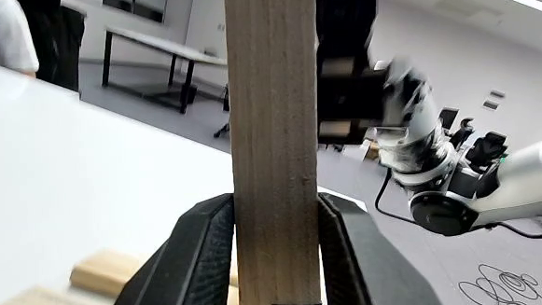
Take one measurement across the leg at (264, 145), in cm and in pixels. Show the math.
Physical span ≈ 2.6 cm
Edges: (231, 147), (316, 144)
Span in pixels = √((316 − 231)² + (147 − 144)²) = 85 px
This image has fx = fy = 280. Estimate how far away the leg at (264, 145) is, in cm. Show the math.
Distance from the camera = focal length × physical span / span in pixels = 280 × 2.6 / 85 = 8.6 cm
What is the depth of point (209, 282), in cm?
6.8
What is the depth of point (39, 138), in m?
0.48
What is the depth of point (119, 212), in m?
0.37
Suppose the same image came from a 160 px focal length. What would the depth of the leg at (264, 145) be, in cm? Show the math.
Distance from the camera = focal length × physical span / span in pixels = 160 × 2.6 / 85 = 4.9 cm
